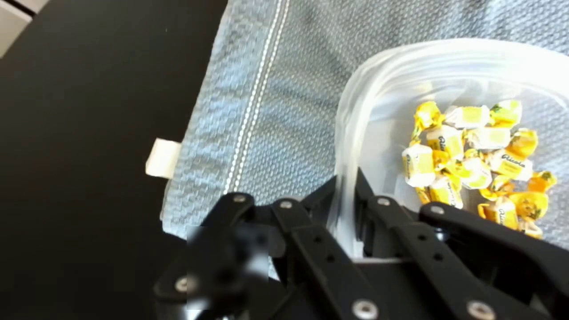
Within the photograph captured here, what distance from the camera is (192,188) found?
1.004 ft

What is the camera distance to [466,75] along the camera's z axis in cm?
19.9

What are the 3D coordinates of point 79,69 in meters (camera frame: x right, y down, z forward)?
(-0.252, -0.112, 0.397)

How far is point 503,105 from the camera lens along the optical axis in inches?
7.77

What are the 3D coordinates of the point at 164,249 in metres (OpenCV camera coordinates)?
(-0.115, 0.084, 0.308)

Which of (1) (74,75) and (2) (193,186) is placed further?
(1) (74,75)

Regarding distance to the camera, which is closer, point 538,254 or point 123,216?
point 538,254

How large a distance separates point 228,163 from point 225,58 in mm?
104

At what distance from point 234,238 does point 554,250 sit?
9.7cm

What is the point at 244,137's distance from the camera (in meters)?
0.298

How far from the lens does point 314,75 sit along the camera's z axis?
0.288 m

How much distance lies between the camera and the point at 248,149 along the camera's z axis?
0.967 feet

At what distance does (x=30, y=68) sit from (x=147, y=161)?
9.62 inches

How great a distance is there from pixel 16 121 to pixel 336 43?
0.414 meters

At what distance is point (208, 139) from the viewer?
31.0cm

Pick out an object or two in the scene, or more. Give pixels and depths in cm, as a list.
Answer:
- lunchbox (382, 151): 21.8 cm

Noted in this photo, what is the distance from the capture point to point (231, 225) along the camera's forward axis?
0.111 m

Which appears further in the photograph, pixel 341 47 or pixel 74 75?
pixel 74 75
